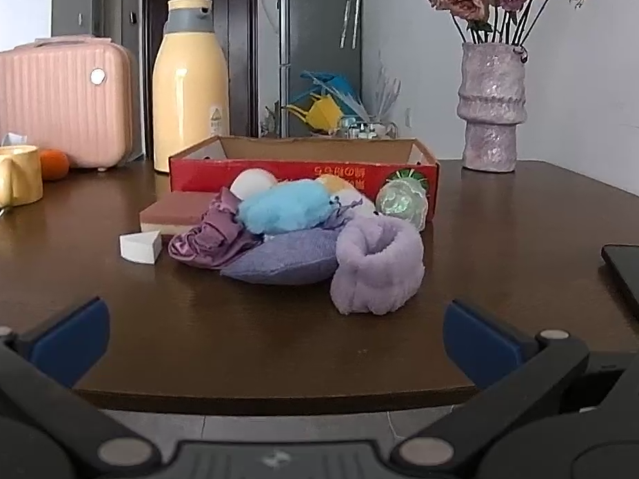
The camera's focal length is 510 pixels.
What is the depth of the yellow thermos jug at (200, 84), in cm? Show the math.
Real span ≈ 13.7 cm
Opposite edges: (152, 85), (228, 84)
Span in the image = √((228 - 152)² + (85 - 84)²) = 76 px
Distance from the camera = focal length × real span / span in the image = 510 × 13.7 / 76 = 91.9 cm
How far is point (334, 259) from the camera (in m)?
0.40
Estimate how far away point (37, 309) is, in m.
0.36
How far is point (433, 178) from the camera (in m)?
0.59
